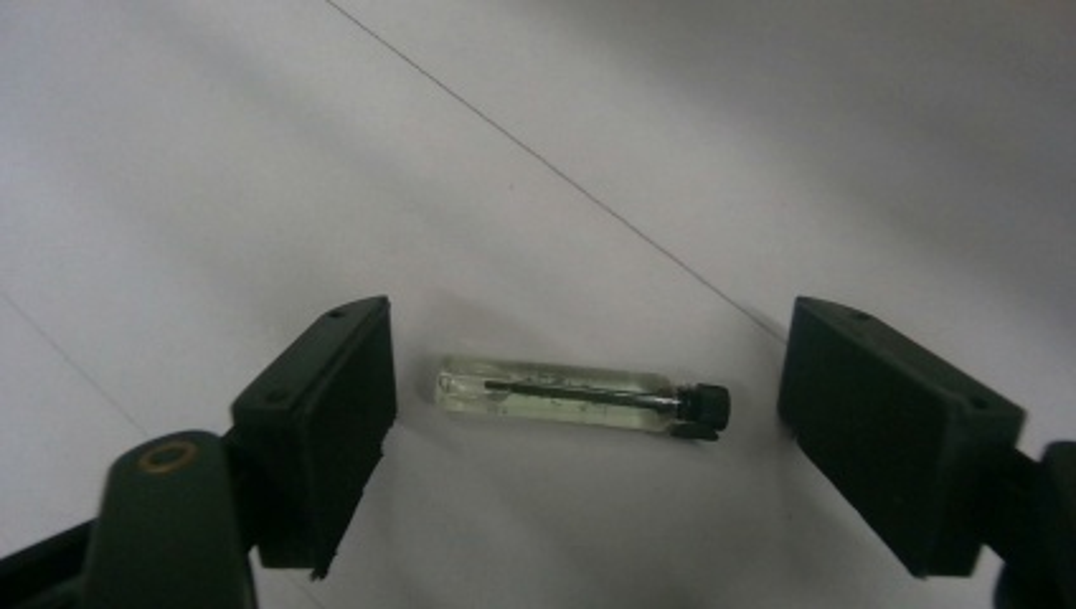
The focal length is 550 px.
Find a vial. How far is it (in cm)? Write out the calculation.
Position in the image: (546, 392)
Opposite edges: (437, 379), (729, 413)
Size in pixels = √((729 − 437)² + (413 − 379)²) = 294 px
True size ≈ 5.3 cm
Distance = focal length × true size ÷ size in pixels = 550 × 5.3 ÷ 294 = 9.9 cm
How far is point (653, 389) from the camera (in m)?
0.10
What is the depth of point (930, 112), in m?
0.11
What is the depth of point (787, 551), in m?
0.10
